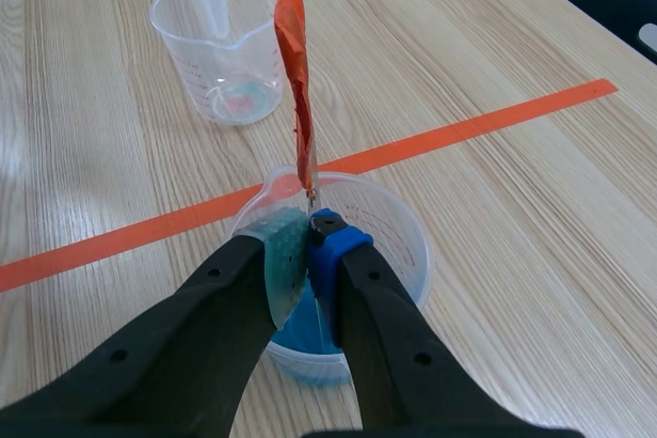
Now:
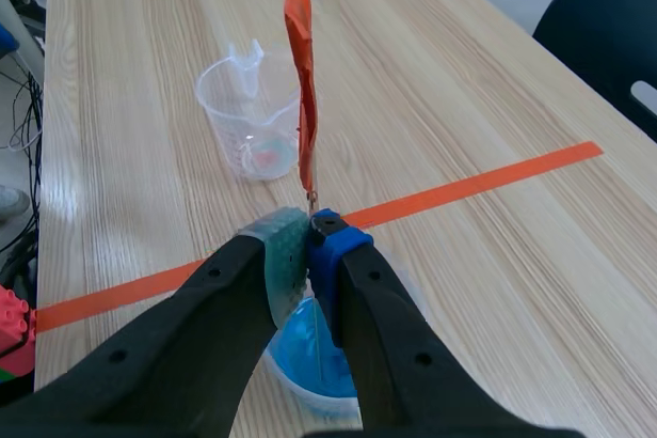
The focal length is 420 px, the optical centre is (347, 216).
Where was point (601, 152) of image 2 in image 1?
[615, 89]
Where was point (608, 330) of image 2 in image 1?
[636, 279]
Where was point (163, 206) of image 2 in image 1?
[121, 158]
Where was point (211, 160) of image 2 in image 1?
[177, 108]
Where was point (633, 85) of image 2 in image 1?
[641, 29]
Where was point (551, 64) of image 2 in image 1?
[556, 1]
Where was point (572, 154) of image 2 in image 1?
[583, 92]
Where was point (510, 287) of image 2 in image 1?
[522, 235]
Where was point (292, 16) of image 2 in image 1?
moved
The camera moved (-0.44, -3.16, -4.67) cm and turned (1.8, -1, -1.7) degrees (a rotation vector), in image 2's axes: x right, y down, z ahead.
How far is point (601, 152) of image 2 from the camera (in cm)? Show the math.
In image 1: (615, 89)
Lens distortion: small
Without the rotation = (615, 89) rotated by (-1.8, 1, 1.7) degrees = (627, 110)
Shift in y = 110 − 152 = -42 px
Pixels from centre = 110 − 216 = -106 px
Depth = (focal length × move down − pixels from centre × move ahead) / shift = (420 × (-3.16) − (-106) × (-4.67)) / (-42) = (-1327.2 − 495.02) / (-42) = -1822.22 / (-42) = 43.4 cm
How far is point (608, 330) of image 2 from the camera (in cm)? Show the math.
In image 1: (636, 279)
Lens distortion: small
Without the rotation = (636, 279) rotated by (-1.8, 1, 1.7) degrees = (646, 302)
Shift in x = 646 − 608 = 38 px
Pixels from centre = 646 − 347 = 299 px
Depth = (focal length × move right − pixels from centre × move ahead) / shift = (420 × (-0.44) − 299 × (-4.67)) / 38 = (-184.8 − (-1396.33)) / 38 = 1211.53 / 38 = 31.9 cm
